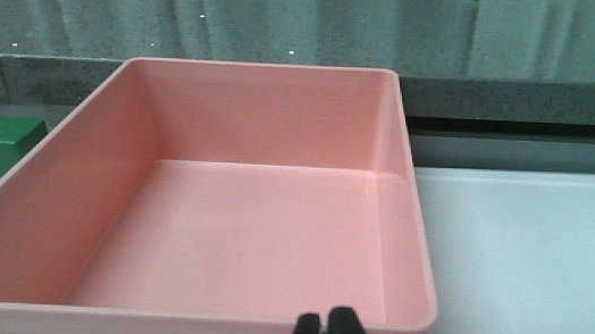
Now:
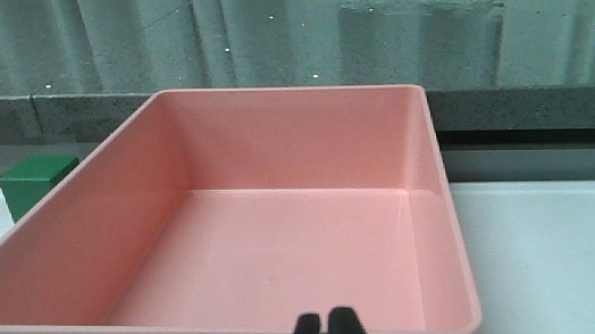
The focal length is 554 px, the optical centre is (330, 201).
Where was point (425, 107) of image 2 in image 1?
[397, 93]
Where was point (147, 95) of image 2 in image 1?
[118, 62]
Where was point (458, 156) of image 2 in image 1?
[425, 141]
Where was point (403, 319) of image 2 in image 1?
[364, 301]
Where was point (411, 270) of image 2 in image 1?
[375, 253]
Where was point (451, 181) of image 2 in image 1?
[417, 166]
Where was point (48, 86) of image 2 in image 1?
[14, 45]
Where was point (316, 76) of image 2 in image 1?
[291, 53]
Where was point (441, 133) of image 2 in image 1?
[411, 119]
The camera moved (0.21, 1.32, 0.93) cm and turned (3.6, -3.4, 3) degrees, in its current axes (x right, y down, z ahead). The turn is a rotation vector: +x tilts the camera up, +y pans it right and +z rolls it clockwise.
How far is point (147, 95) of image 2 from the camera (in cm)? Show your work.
Match in image 1: (118, 62)
Lens distortion: small
With the camera's turn undone = (118, 62) rotated by (-3.6, 3.4, -3) degrees = (152, 111)
Shift in y = 111 - 95 = 16 px
Pixels from centre = 111 - 201 = -90 px
Depth = (focal length * move down - pixels from centre * move ahead) / shift = (554 * 1.32 - (-90) * 0.93) / 16 = (731.28 - (-83.7)) / 16 = 814.98 / 16 = 50.9 cm
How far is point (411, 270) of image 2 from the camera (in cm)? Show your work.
Match in image 1: (375, 253)
Lens distortion: small
With the camera's turn undone = (375, 253) rotated by (-3.6, 3.4, -3) degrees = (412, 286)
Shift in y = 286 - 270 = 16 px
Pixels from centre = 286 - 201 = 85 px
Depth = (focal length * move down - pixels from centre * move ahead) / shift = (554 * 1.32 - 85 * 0.93) / 16 = (731.28 - 79.05) / 16 = 652.23 / 16 = 40.8 cm
